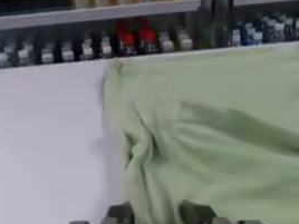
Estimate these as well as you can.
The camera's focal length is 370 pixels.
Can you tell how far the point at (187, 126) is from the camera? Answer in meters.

The point at (187, 126) sits 0.32 meters from the camera.

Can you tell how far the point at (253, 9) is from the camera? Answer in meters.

The point at (253, 9) sits 1.55 meters from the camera.

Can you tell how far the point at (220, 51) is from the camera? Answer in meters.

The point at (220, 51) sits 0.52 meters from the camera.

